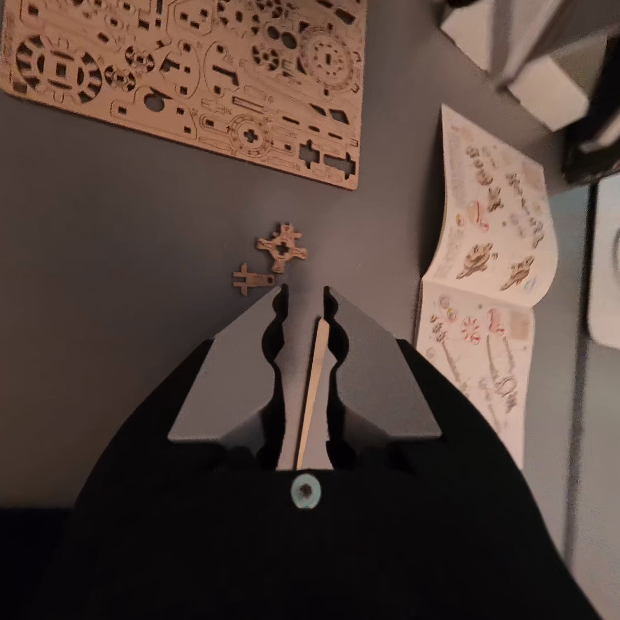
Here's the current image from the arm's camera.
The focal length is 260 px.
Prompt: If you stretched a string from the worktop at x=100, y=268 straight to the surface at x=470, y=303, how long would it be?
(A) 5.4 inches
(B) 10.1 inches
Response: B

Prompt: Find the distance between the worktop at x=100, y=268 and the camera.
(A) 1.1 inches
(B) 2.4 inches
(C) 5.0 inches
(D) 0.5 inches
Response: C

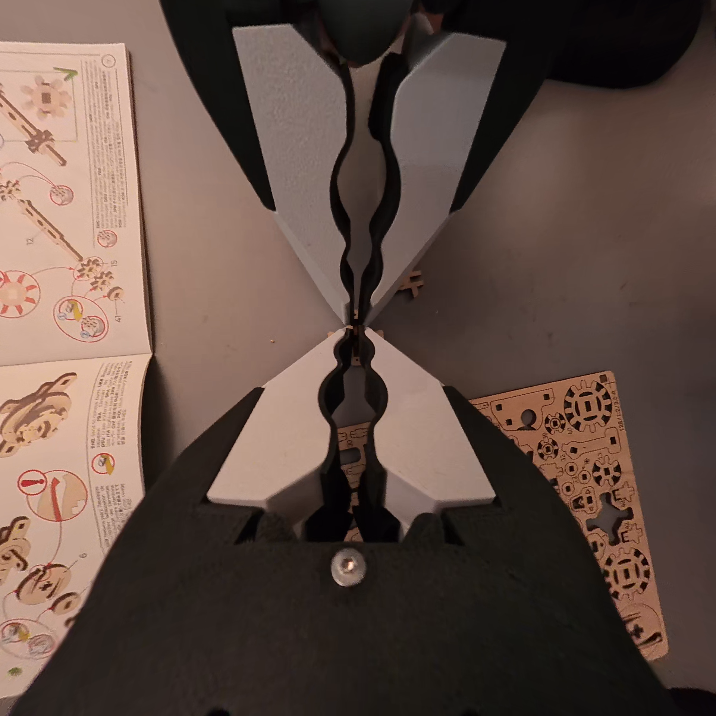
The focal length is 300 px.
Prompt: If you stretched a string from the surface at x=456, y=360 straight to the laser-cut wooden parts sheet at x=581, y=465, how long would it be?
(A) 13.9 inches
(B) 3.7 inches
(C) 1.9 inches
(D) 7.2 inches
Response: B

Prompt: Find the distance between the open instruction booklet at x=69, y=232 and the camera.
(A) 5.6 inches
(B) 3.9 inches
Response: A

